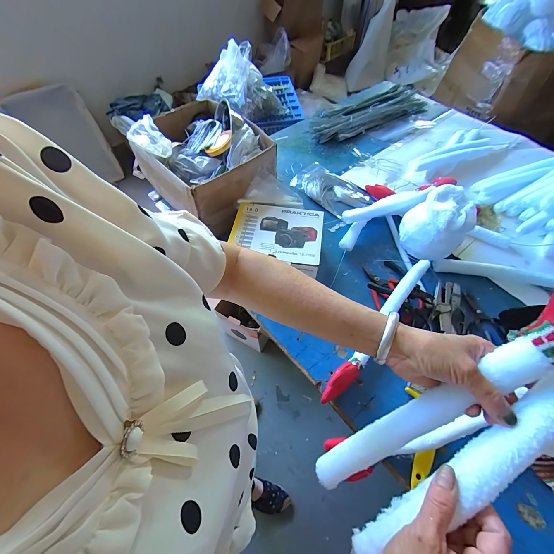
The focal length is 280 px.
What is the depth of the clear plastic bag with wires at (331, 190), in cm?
90.1
